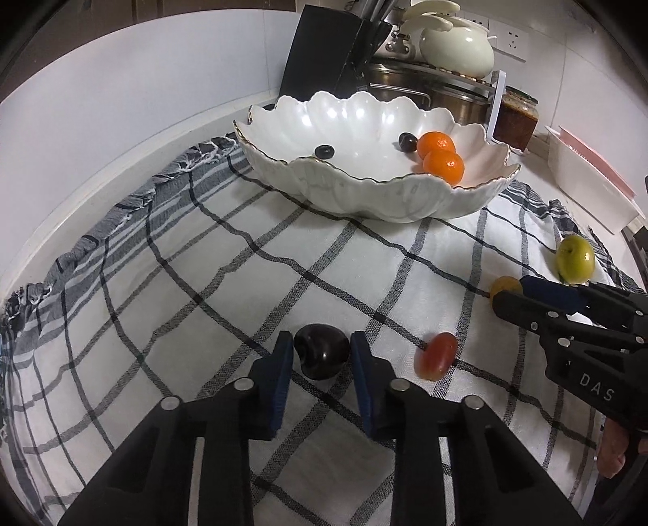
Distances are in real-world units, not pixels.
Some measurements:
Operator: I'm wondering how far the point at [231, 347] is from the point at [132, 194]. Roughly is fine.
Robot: 268mm or so.
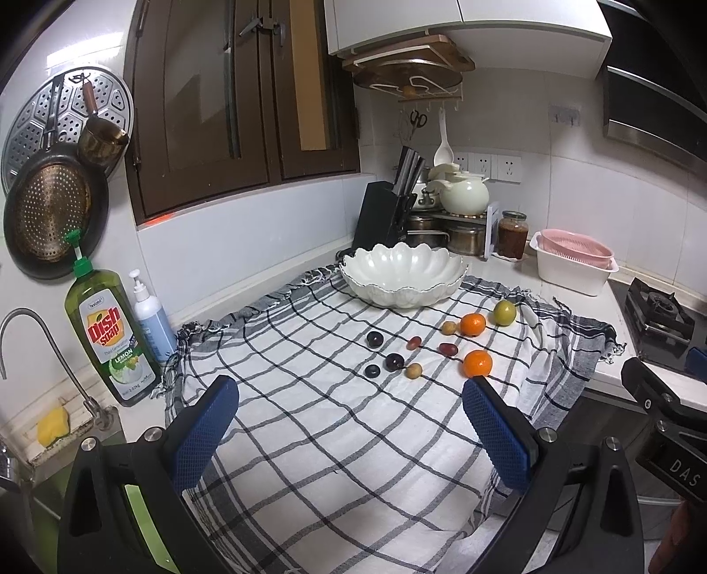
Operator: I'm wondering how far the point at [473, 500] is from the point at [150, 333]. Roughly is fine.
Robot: 530mm or so.
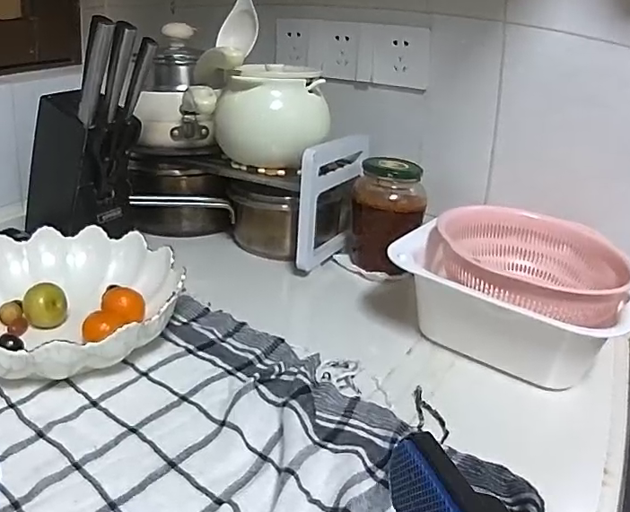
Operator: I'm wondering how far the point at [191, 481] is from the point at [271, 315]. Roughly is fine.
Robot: 276mm or so.
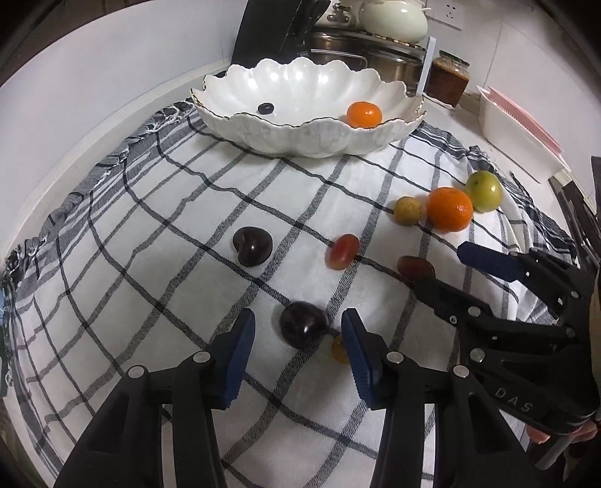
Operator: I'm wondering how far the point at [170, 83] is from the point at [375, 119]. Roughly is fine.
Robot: 366mm or so.
